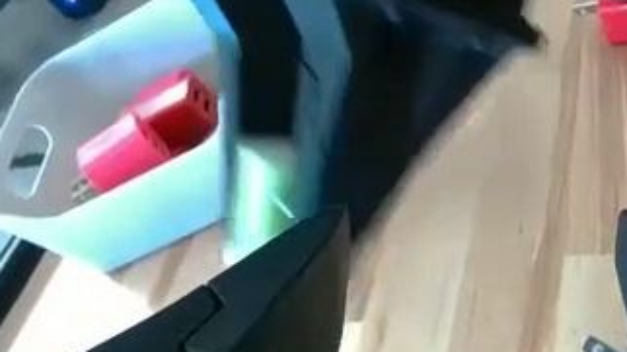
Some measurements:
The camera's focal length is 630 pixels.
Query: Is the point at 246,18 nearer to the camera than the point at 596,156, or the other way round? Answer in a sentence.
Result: From the camera's viewpoint, the closer of the point at 596,156 and the point at 246,18 is the point at 246,18.
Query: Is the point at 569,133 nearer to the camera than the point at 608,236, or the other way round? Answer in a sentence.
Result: From the camera's viewpoint, the closer of the point at 608,236 and the point at 569,133 is the point at 608,236.
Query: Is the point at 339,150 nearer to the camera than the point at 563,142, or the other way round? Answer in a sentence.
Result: From the camera's viewpoint, the closer of the point at 563,142 and the point at 339,150 is the point at 339,150.
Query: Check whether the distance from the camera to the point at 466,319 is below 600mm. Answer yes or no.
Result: Yes
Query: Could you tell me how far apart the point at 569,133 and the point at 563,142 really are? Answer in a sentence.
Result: The vector from the point at 569,133 to the point at 563,142 has a length of 6mm.
